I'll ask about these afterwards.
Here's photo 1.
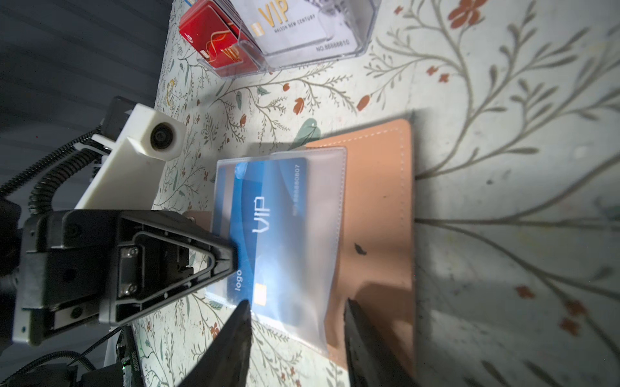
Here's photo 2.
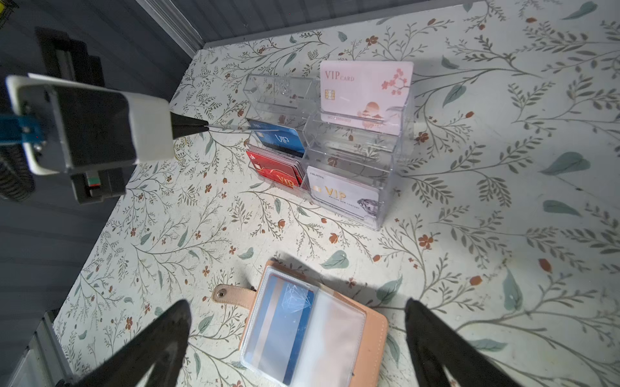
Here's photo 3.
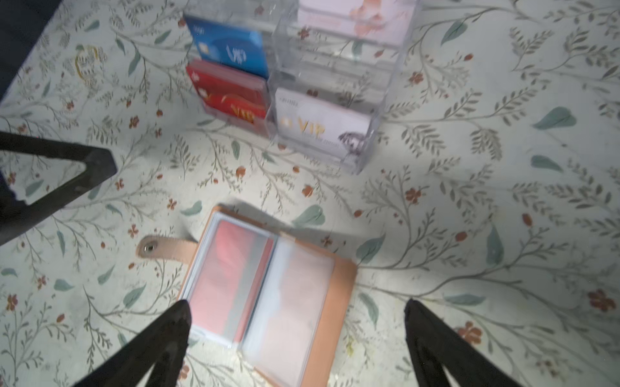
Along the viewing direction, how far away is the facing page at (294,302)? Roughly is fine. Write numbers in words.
Eighteen centimetres.

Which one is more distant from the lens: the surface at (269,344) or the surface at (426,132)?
The surface at (426,132).

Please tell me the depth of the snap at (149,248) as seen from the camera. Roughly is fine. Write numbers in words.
Twenty centimetres.

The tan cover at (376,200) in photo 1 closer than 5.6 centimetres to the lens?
Nope.

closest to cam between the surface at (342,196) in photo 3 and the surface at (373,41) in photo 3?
The surface at (373,41) in photo 3.

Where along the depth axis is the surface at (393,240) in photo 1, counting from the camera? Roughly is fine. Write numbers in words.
Nine centimetres.

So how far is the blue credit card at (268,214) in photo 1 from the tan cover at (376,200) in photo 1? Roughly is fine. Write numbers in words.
Six centimetres.

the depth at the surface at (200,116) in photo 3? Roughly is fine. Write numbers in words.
Twenty-seven centimetres.

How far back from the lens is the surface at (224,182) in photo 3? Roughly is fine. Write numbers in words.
Twenty-four centimetres.

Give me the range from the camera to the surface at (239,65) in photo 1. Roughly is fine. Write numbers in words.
Twenty-one centimetres.

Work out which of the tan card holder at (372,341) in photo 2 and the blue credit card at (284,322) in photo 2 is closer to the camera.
The tan card holder.

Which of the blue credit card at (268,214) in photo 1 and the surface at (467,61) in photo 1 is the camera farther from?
The blue credit card at (268,214) in photo 1.

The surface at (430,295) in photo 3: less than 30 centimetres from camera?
Yep.

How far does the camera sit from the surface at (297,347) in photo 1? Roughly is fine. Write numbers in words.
Thirteen centimetres.

